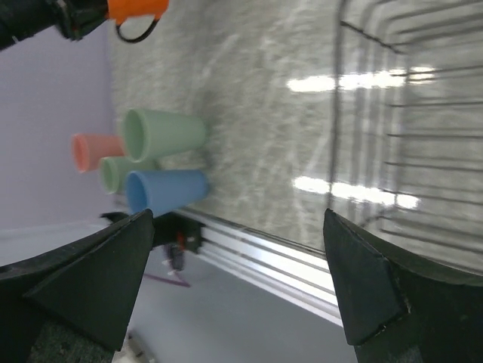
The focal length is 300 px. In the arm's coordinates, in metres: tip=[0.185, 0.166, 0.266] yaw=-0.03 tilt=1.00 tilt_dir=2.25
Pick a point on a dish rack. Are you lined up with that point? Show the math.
Dish rack: at (406, 177)
Going straight down, the gripper lands at: (409, 166)
Gap right in the image ~ -0.003 m
Gap up in the image ~ -0.012 m
Image right, in the arm's axes = (cos(yaw), sin(yaw)) = (cos(-0.03), sin(-0.03)) = (1.000, -0.030)
Image up, in the arm's axes = (-sin(yaw), cos(yaw)) = (0.030, 1.000)
Move = gap right * image right + gap up * image up = -0.003 * (1.000, -0.030) + (-0.012) * (0.030, 1.000) = (-0.003, -0.012) m
Goal = tip + move = (0.185, 0.166) + (-0.003, -0.012) = (0.182, 0.154) m
Distance to move = sqrt((-0.003)**2 + (-0.012)**2) = 0.012 m
Lined up (within 0.02 m)? 0.012 < 0.02, so yes
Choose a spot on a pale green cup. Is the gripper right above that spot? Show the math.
Pale green cup: at (152, 134)
Going straight down, the gripper lands at: (409, 166)
Gap right in the image ~ -0.319 m
Gap up in the image ~ 0.031 m
Image right, in the arm's axes = (cos(yaw), sin(yaw)) = (cos(-0.03), sin(-0.03)) = (1.000, -0.030)
Image up, in the arm's axes = (-sin(yaw), cos(yaw)) = (0.030, 1.000)
Move = gap right * image right + gap up * image up = -0.319 * (1.000, -0.030) + 0.031 * (0.030, 1.000) = (-0.318, 0.041) m
Goal = tip + move = (0.185, 0.166) + (-0.318, 0.041) = (-0.133, 0.207) m
Distance to move = sqrt((-0.318)**2 + 0.041**2) = 0.321 m
Lined up (within 0.02 m)? 0.321 >= 0.02, so no
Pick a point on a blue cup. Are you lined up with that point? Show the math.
Blue cup: at (161, 192)
Going straight down, the gripper lands at: (409, 166)
Gap right in the image ~ -0.332 m
Gap up in the image ~ -0.063 m
Image right, in the arm's axes = (cos(yaw), sin(yaw)) = (cos(-0.03), sin(-0.03)) = (1.000, -0.030)
Image up, in the arm's axes = (-sin(yaw), cos(yaw)) = (0.030, 1.000)
Move = gap right * image right + gap up * image up = -0.332 * (1.000, -0.030) + (-0.063) * (0.030, 1.000) = (-0.334, -0.053) m
Goal = tip + move = (0.185, 0.166) + (-0.334, -0.053) = (-0.149, 0.113) m
Distance to move = sqrt((-0.334)**2 + (-0.053)**2) = 0.338 m
Lined up (within 0.02 m)? 0.338 >= 0.02, so no
